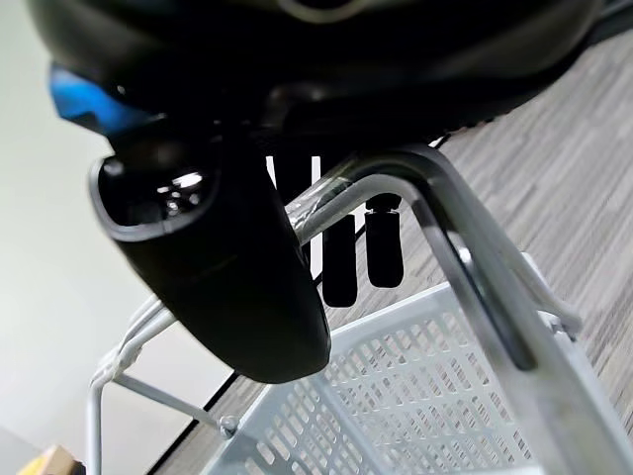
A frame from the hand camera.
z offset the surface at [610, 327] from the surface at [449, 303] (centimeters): 41.0
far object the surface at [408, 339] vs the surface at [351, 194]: surface at [408, 339]
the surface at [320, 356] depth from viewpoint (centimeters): 9.2
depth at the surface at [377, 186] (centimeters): 6.9
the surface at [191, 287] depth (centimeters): 6.3
